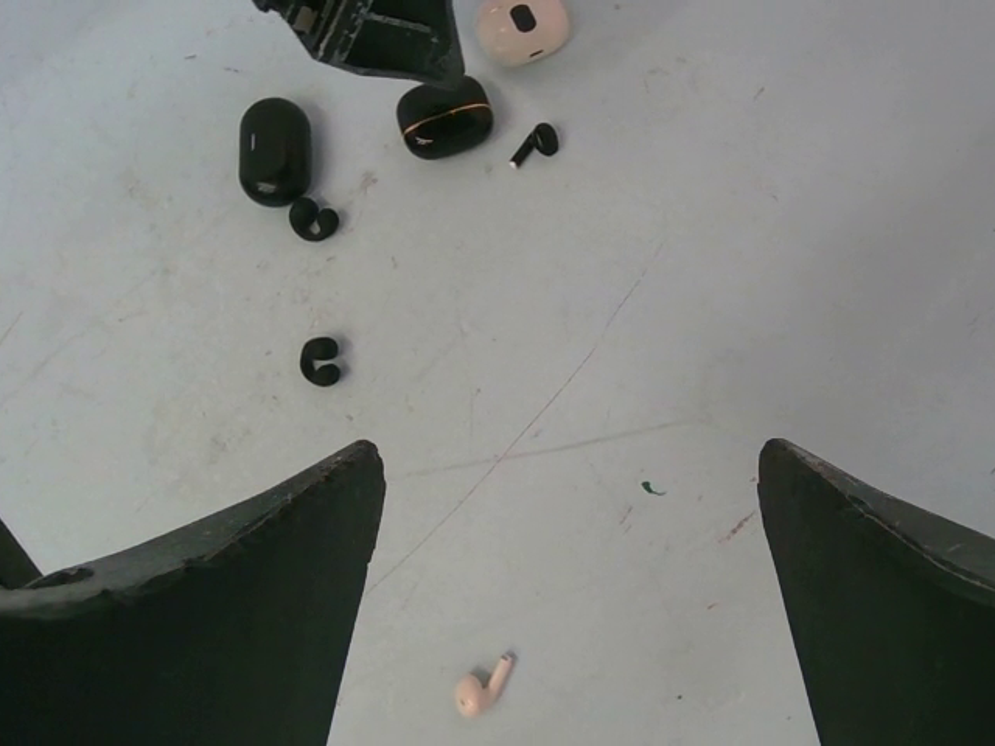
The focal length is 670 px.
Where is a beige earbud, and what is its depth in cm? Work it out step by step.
Position in the image: (474, 698)
Endpoints: (457, 703), (507, 676)
Size in the image = sqrt((507 - 457)^2 + (703 - 676)^2) = 57 px
Real size ≈ 2.6 cm
Depth = focal length * real size / size in the image = 670 * 2.6 / 57 = 30.6 cm
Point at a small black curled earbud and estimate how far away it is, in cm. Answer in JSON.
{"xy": [314, 224], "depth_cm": 38.1}
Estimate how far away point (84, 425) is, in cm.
36.2
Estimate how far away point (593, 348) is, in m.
0.359
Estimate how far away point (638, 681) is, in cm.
31.6
